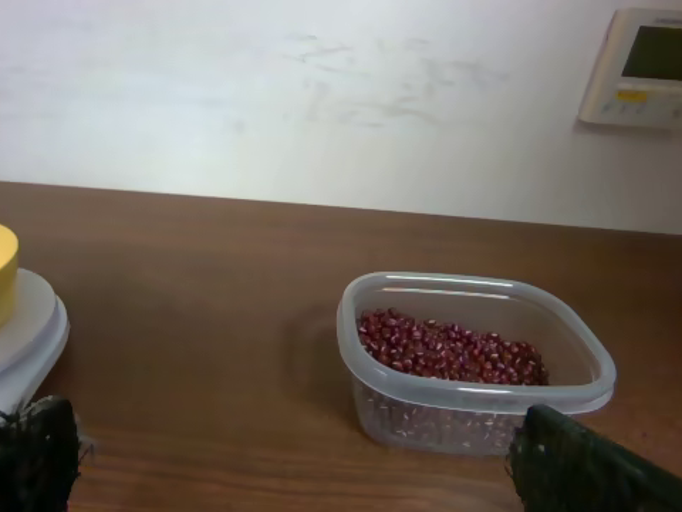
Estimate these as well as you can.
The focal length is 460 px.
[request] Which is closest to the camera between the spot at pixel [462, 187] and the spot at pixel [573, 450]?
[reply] the spot at pixel [573, 450]
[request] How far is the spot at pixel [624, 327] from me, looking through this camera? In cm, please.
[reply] 46.1 centimeters
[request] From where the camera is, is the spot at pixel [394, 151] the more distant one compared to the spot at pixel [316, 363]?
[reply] yes
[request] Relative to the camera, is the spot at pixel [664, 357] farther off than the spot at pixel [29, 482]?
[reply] yes
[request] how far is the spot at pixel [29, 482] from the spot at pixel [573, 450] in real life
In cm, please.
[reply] 9.4 centimeters
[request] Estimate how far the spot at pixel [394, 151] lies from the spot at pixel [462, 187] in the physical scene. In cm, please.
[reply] 10.7 centimeters
